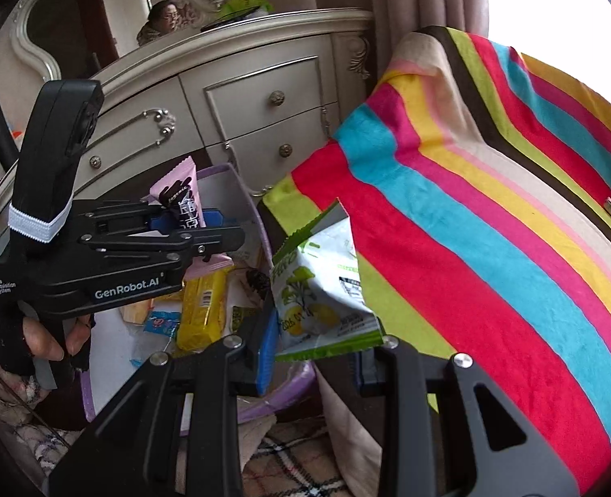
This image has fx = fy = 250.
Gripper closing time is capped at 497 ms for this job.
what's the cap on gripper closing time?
The gripper closing time is capped at 497 ms.
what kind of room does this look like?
a bedroom
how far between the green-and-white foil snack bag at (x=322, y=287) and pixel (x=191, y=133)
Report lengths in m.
0.420 m
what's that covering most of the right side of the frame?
It's a cloth or blanket with bright multicoloured stripes.
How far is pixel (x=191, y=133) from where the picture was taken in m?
0.380 m
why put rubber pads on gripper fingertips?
Rubber pads add friction and some give, so objects are less likely to slip or get damaged.
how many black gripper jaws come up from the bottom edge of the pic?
Two black jaws come up from the bottom edge.
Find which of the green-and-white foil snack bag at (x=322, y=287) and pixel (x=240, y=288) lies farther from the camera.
pixel (x=240, y=288)
